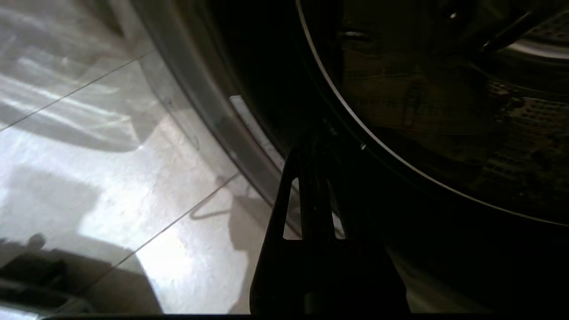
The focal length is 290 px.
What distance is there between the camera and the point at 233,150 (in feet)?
1.14

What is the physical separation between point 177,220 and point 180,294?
14.9 cm

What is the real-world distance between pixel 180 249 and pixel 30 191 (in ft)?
0.98

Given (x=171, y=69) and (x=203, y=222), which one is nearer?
(x=171, y=69)

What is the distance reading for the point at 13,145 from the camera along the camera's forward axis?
0.54 meters

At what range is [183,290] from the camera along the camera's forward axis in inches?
22.72

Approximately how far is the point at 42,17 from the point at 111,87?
19.8 centimetres

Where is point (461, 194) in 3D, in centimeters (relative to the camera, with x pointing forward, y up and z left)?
(30.0, -3.5, -18.6)

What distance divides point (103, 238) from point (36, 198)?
0.467 ft

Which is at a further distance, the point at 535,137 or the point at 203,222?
the point at 203,222

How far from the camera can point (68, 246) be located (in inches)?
21.05

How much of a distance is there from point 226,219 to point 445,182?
0.44 meters

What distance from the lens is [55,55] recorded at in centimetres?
58.1

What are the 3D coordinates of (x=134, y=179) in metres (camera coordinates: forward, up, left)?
(0.583, -0.036, 0.312)

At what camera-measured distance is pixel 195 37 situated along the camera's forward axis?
290mm

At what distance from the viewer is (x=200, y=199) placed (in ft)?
2.00

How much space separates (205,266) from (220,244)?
54mm

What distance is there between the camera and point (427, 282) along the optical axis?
0.24 m

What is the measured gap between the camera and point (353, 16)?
35.5 centimetres

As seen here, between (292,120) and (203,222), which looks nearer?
(292,120)

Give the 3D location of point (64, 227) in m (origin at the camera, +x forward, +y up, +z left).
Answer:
(0.538, -0.125, 0.423)
